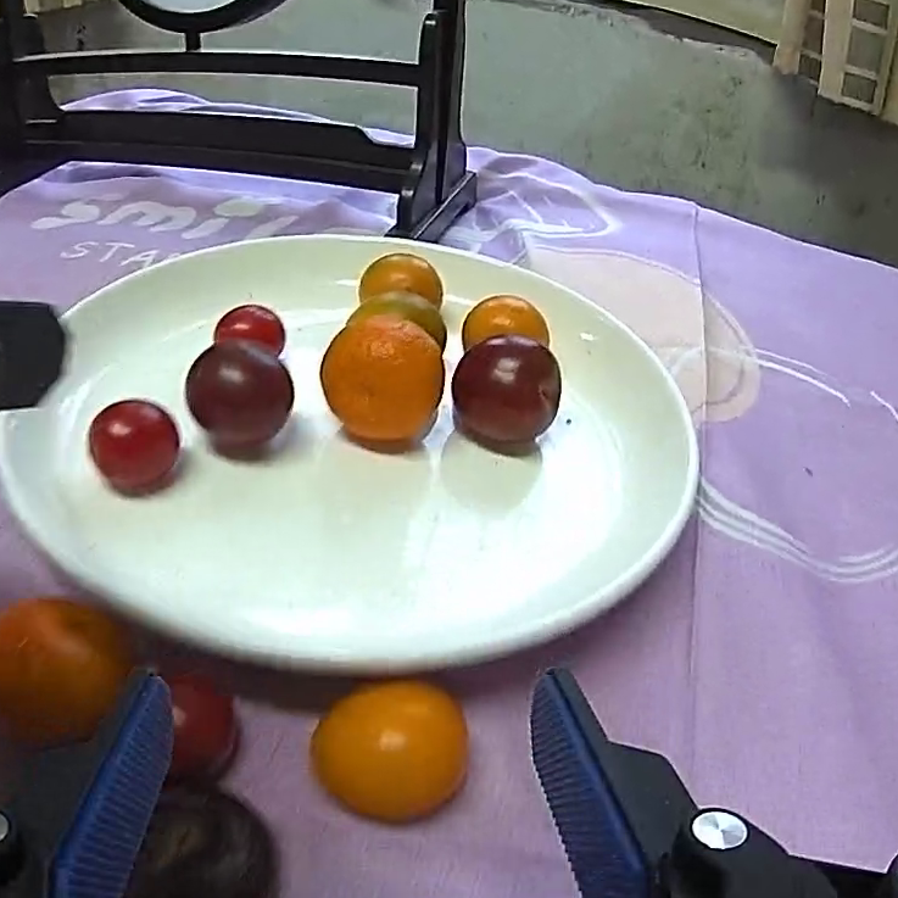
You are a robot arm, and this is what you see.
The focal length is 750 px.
Operator: Which is at a greater distance from the camera, the small orange at (390, 751) or the white plate at (351, 565)?
Robot: The white plate.
Operator: Test: the small orange at (390, 751) width greater than 5.2 cm?
Robot: Nope.
